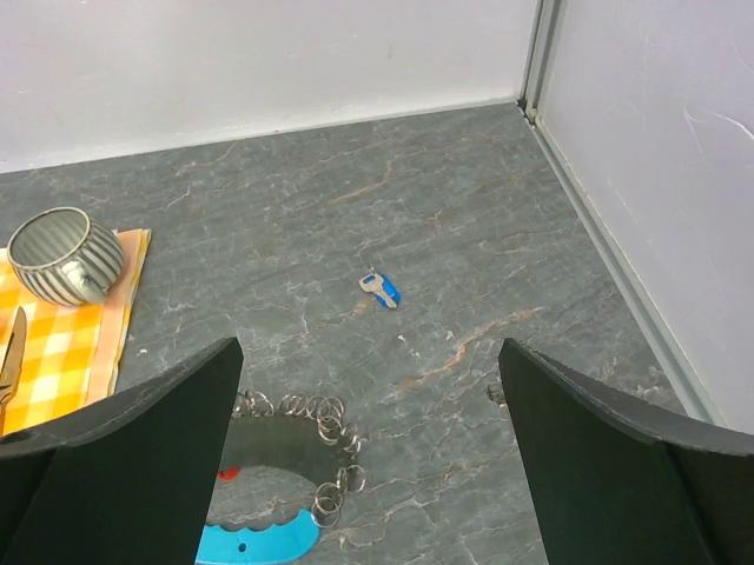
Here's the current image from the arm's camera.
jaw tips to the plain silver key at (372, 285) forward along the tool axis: 0.241m
